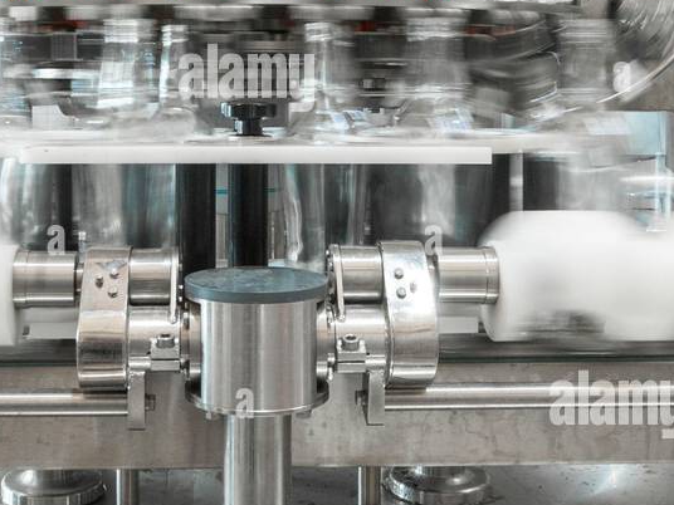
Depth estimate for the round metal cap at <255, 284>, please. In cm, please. 121.0cm
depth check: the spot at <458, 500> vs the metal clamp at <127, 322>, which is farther the spot at <458, 500>
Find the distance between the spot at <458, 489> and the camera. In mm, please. 1698mm
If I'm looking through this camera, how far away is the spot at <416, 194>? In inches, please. 60.7in
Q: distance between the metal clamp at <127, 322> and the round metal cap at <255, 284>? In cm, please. 15.4cm
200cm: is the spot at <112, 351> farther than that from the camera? no
